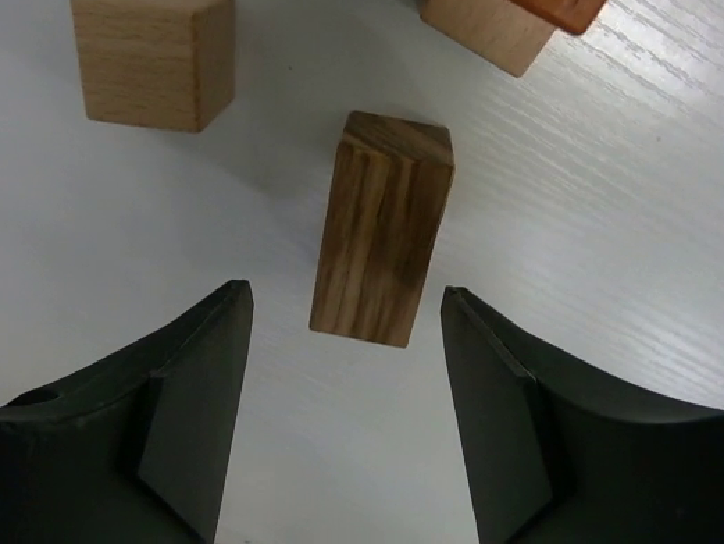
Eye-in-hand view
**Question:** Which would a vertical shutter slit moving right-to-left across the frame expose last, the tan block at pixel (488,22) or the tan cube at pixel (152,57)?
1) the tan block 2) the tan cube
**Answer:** 2) the tan cube

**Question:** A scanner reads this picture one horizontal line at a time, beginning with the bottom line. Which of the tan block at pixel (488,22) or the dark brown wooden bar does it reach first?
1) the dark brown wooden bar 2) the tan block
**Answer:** 1) the dark brown wooden bar

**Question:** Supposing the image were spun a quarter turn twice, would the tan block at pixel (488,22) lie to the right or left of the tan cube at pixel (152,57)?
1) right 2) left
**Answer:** 2) left

